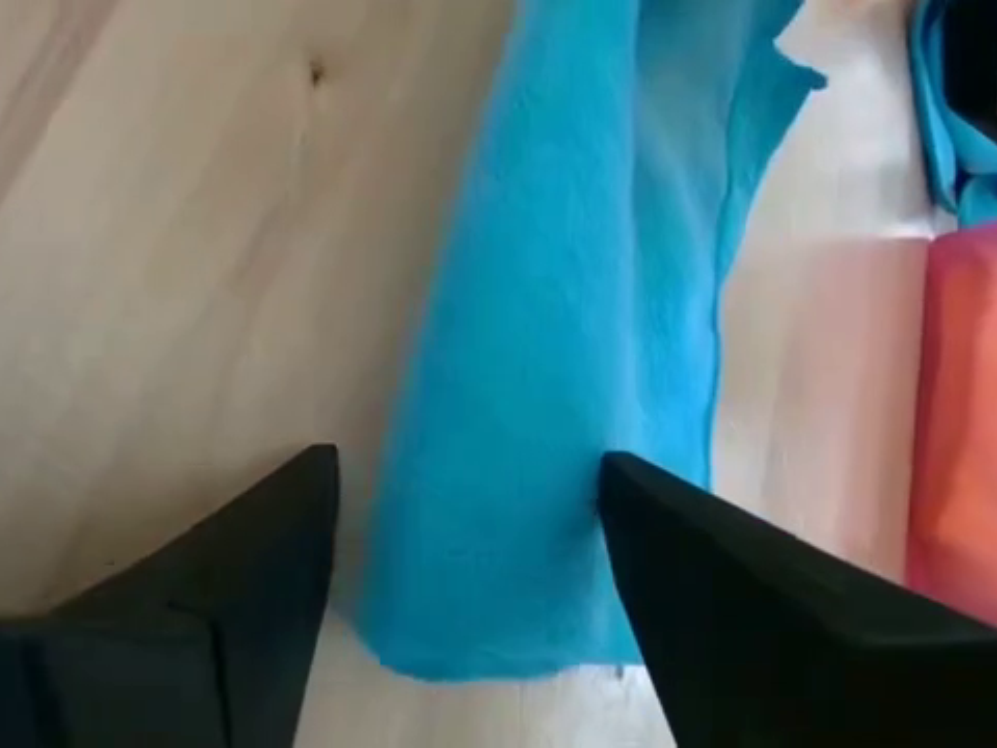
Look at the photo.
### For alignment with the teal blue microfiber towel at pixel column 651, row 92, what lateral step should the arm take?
4.7 cm to the right

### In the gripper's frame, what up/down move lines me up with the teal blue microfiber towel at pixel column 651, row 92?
6.3 cm up

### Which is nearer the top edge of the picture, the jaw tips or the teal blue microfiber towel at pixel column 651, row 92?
the teal blue microfiber towel at pixel column 651, row 92

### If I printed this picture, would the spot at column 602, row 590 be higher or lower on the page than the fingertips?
lower

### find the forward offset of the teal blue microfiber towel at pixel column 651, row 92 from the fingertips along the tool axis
8.0 cm

